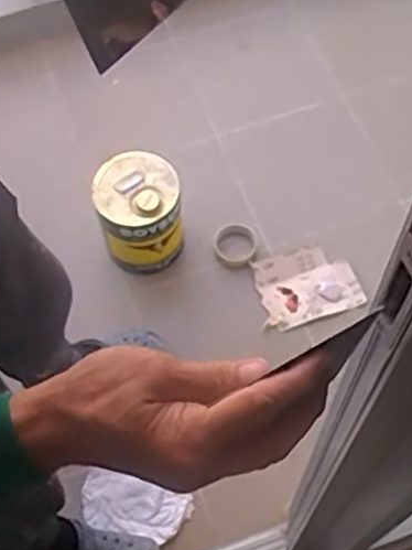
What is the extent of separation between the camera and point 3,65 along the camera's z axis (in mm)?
1701

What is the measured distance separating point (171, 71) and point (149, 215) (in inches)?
20.87

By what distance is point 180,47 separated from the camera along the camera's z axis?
5.657ft

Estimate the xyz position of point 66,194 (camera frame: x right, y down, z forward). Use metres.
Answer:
(-0.298, -0.171, 1.594)

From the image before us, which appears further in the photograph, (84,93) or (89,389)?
(84,93)

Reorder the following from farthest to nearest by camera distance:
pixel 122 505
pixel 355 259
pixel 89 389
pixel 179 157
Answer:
pixel 179 157
pixel 355 259
pixel 122 505
pixel 89 389

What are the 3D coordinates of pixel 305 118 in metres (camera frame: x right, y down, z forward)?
(0.218, -0.343, 1.648)

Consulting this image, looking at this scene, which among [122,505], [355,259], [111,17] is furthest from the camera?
[355,259]

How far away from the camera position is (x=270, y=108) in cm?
165.9

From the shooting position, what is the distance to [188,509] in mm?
1255

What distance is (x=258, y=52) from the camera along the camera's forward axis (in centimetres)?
169.2

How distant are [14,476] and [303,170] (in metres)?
1.324

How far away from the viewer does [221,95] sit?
1.682m

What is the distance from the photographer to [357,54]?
1.673 m

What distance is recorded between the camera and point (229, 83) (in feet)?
5.523

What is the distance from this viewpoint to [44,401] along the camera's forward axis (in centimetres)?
36.7

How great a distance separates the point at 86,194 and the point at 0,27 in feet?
1.577

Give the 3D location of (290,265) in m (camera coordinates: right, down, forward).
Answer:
(0.165, -0.019, 1.460)

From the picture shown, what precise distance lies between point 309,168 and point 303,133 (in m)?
0.088

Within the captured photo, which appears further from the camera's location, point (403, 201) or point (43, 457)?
point (403, 201)

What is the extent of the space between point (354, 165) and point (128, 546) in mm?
892

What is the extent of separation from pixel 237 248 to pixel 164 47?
1.798ft
